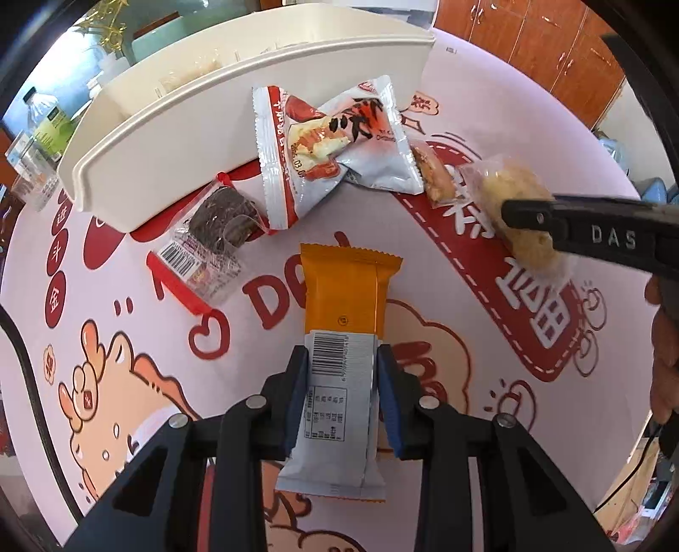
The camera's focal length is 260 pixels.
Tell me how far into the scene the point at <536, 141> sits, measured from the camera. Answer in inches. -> 8 in
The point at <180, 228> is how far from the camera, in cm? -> 15 cm
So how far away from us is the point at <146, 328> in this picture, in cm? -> 13 cm
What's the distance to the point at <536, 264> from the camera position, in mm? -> 144 mm
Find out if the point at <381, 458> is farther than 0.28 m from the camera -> no
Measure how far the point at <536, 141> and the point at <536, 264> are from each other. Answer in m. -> 0.19 m
